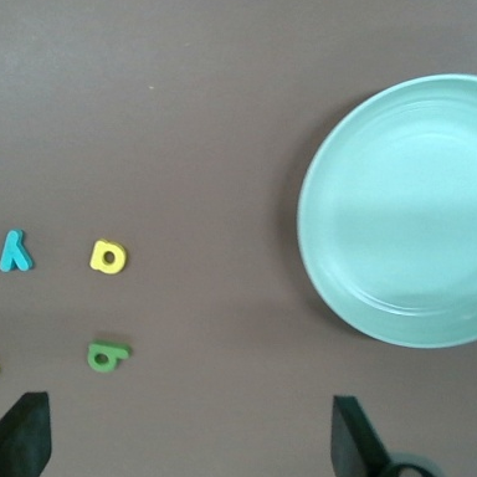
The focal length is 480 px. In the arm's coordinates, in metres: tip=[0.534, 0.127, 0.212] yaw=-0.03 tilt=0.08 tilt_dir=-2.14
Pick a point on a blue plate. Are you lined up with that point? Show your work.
Blue plate: pixel (440, 205)
Where the gripper would land: (222, 255)
Error right in the image ~ 0.165 m
Error up in the image ~ 0.039 m
Image right, in the arm's axes = (cos(yaw), sin(yaw)) = (cos(-0.03), sin(-0.03)) = (1.000, -0.030)
Image up, in the arm's axes = (-sin(yaw), cos(yaw)) = (0.030, 1.000)
Move = error right * image right + error up * image up = 0.165 * (1.000, -0.030) + 0.039 * (0.030, 1.000) = (0.166, 0.034) m
New position = tip + move = (0.534, 0.127) + (0.166, 0.034) = (0.700, 0.161) m
Distance to move = sqrt(0.166**2 + 0.034**2) = 0.169 m
Lined up (within 0.02 m)? 0.169 >= 0.02, so no
